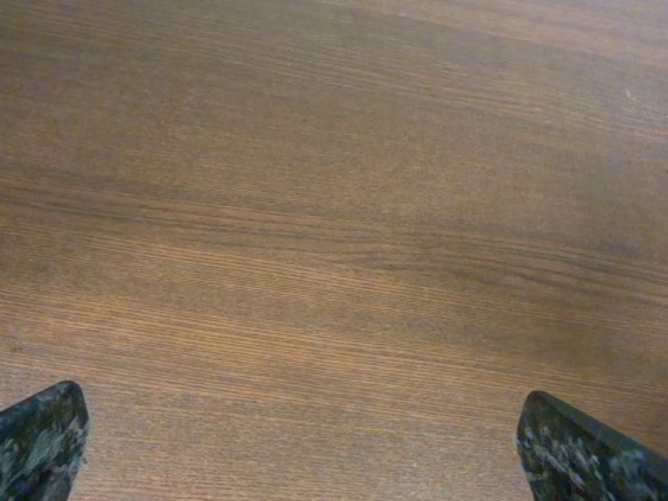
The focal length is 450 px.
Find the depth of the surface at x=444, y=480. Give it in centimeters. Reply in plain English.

The depth of the surface at x=444, y=480 is 27.8 centimeters.

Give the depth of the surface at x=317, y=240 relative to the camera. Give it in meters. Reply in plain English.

The surface at x=317, y=240 sits 0.331 meters from the camera.

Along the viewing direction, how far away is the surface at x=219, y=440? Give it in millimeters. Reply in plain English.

From the lens, the surface at x=219, y=440 is about 264 millimeters away.

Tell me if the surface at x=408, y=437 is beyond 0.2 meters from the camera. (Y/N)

Y.

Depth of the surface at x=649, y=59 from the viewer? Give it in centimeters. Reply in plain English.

The surface at x=649, y=59 appears at a camera distance of 48.6 centimeters.

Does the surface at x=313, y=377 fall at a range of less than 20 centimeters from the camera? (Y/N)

N.

